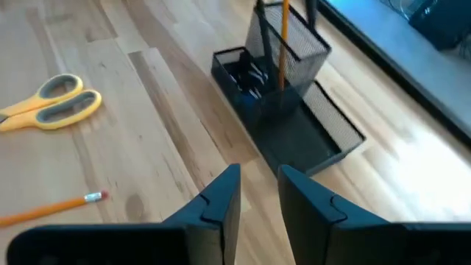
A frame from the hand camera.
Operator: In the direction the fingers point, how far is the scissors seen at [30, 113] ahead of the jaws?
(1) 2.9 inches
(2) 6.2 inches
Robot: 2
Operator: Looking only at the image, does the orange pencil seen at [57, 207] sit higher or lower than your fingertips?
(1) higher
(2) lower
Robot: 2
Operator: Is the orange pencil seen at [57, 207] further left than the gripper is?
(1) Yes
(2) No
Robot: 1
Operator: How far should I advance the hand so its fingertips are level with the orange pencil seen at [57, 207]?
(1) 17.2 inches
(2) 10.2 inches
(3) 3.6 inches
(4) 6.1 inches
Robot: 3
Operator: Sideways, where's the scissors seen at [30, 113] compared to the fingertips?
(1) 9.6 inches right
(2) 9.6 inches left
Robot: 2
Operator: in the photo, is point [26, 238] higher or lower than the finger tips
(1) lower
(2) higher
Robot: 1
